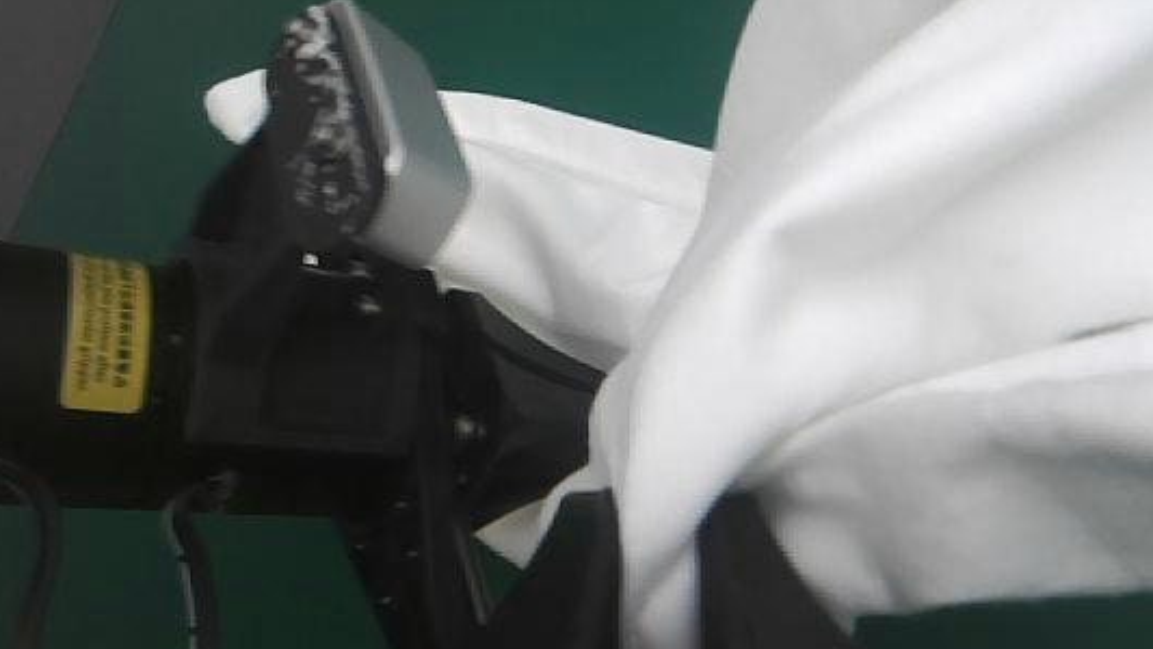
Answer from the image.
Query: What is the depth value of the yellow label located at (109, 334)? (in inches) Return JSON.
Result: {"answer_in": 8.7}
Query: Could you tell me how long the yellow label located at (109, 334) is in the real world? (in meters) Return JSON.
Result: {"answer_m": 0.033}
